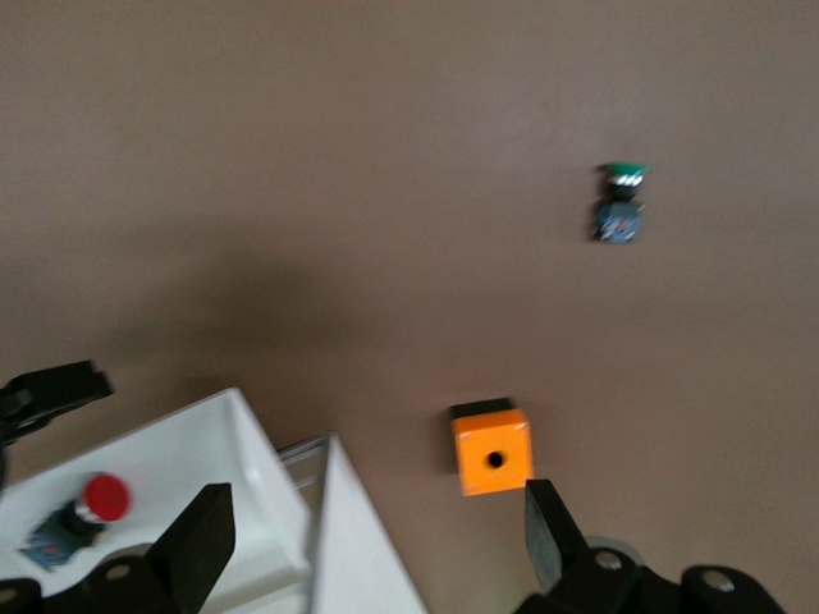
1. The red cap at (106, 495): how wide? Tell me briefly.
Best guess: 1.5 in.
